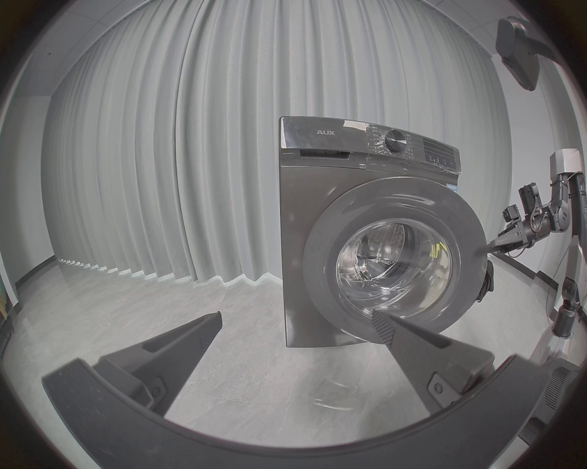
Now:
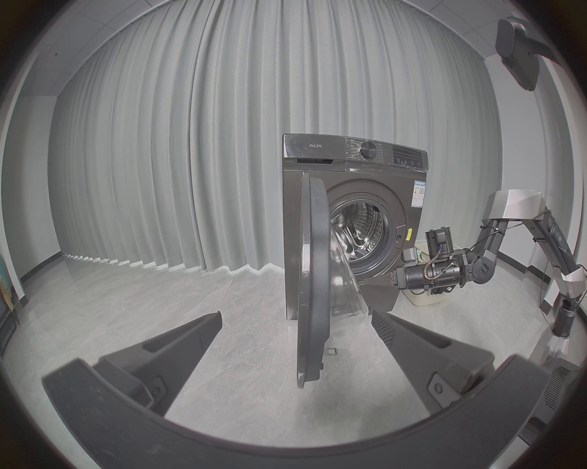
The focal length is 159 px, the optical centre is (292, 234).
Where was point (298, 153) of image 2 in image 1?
[301, 142]
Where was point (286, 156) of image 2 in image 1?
[285, 146]
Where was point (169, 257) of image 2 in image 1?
[158, 266]
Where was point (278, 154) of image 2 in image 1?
[275, 150]
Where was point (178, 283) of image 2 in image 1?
[166, 296]
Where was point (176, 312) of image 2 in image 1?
[162, 332]
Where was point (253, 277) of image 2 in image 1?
[249, 290]
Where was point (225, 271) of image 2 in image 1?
[218, 282]
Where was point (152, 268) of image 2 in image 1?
[140, 277]
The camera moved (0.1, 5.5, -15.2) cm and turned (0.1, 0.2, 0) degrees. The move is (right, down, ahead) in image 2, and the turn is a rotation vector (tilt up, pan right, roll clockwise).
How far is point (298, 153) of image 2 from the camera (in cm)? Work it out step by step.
In image 1: (301, 142)
Lens distortion: too large to triangulate
Estimated depth ≈ 48.8 cm
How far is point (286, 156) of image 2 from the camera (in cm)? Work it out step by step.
In image 1: (285, 146)
Lens distortion: too large to triangulate
Estimated depth ≈ 48.9 cm
